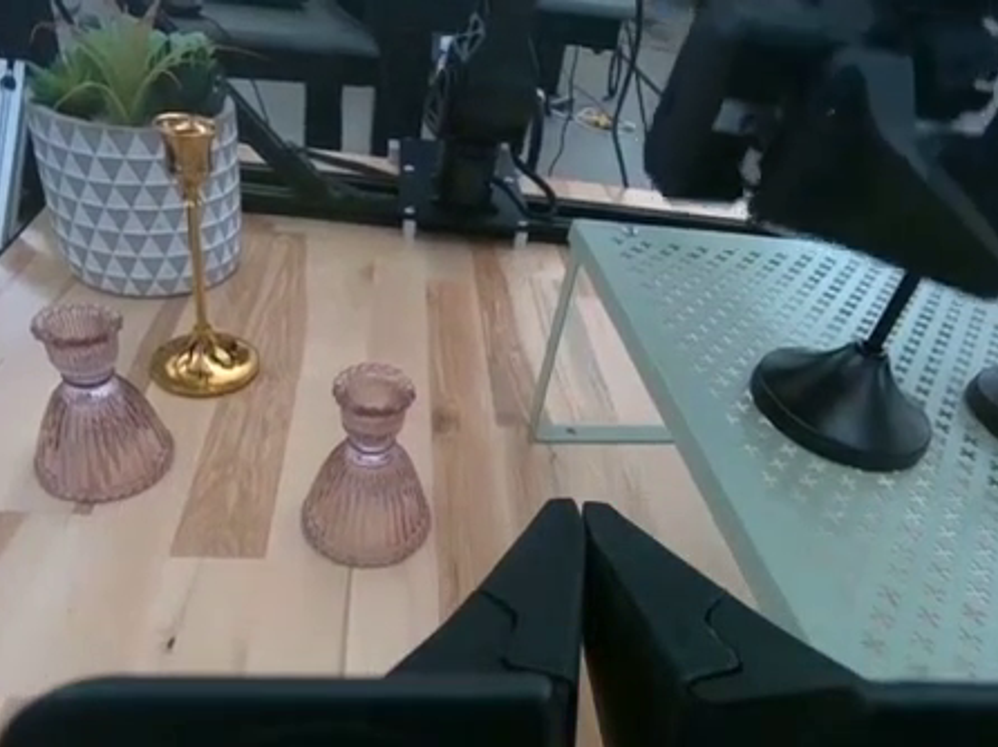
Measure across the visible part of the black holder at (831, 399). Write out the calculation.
Actual size: about 5.0 cm
Edges: (750, 384), (890, 374)
Size in pixels = sqrt((890 - 750)^2 + (384 - 374)^2) = 140 px
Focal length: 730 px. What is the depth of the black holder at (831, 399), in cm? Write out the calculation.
Depth = focal length * actual size / size in pixels = 730 * 5.0 / 140 = 26.1 cm
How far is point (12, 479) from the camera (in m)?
0.376
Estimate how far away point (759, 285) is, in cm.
36.4
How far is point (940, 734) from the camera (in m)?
0.035
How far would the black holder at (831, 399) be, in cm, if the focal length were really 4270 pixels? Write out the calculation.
Depth = focal length * actual size / size in pixels = 4270 * 5.0 / 140 = 152.5 cm
